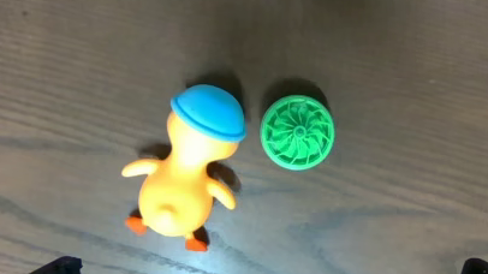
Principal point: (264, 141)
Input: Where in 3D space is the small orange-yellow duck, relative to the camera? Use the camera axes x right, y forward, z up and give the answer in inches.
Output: (-2.1, 10.0, -1.2)
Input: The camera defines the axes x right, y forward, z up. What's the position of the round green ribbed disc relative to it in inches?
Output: (0.9, 10.6, 0.5)
